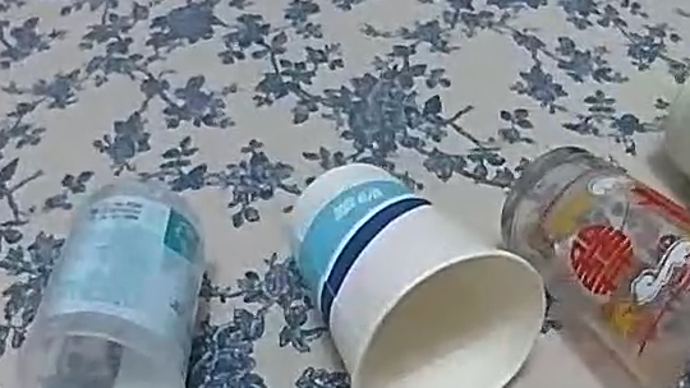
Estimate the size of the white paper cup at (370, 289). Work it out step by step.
Physical size ≈ 9.5 cm
Edge pixels: (290, 238), (509, 380)
Size in the image = √((509 − 290)² + (380 − 238)²) = 261 px
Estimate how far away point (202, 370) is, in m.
0.289
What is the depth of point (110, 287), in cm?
24.3
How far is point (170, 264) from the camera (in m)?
0.266
